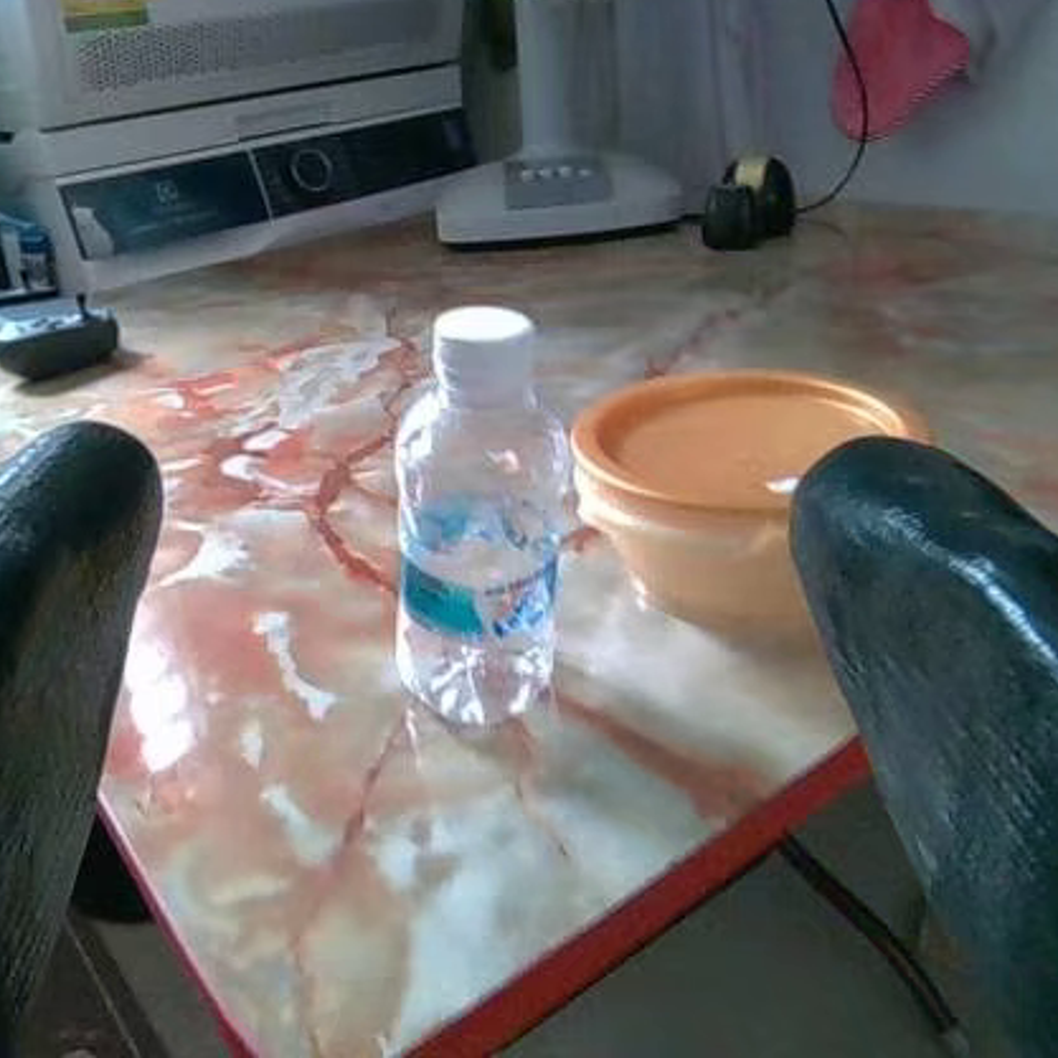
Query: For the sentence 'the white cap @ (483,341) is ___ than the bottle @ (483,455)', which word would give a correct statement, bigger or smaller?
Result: smaller
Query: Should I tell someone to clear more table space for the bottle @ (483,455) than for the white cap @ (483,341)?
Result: yes
